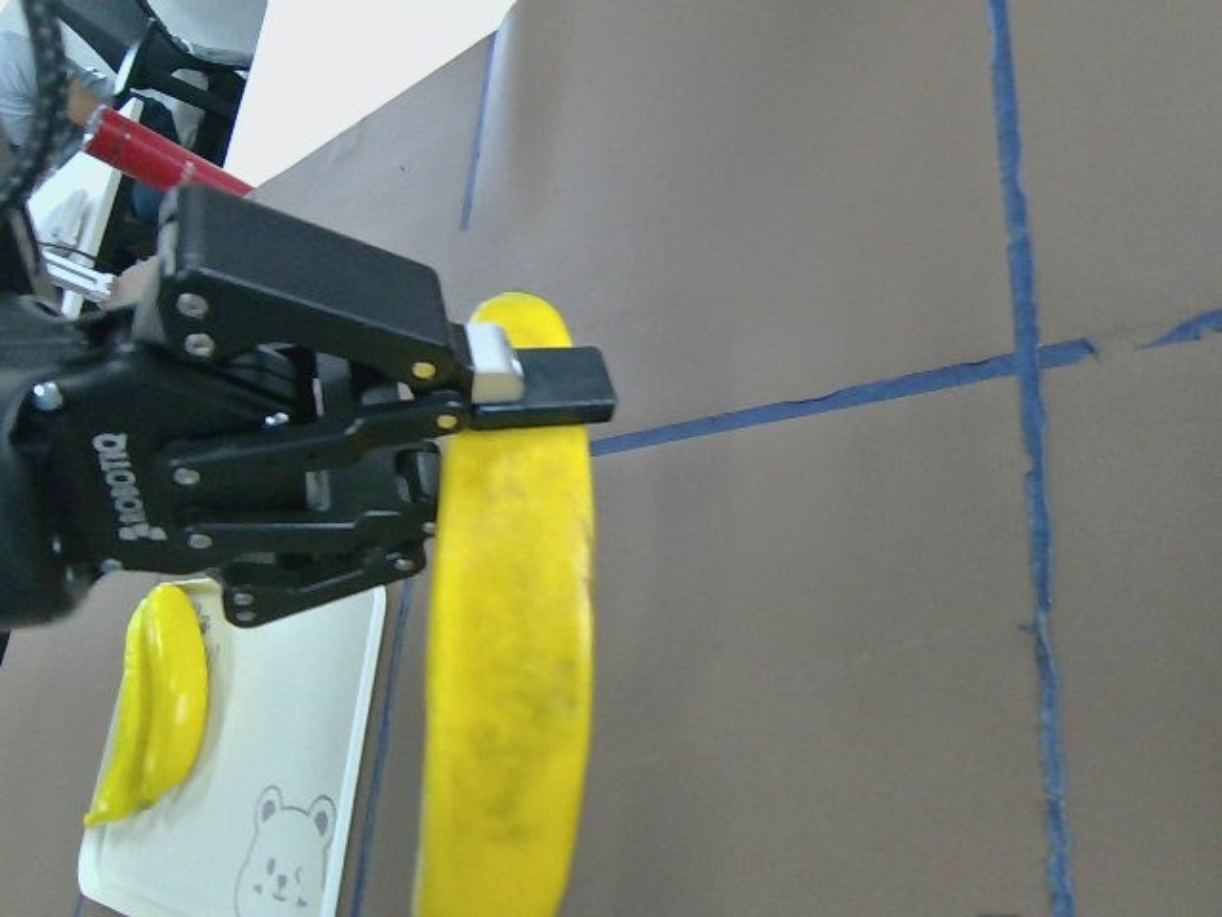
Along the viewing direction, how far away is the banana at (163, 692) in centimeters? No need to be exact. 70
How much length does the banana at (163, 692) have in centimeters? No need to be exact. 17
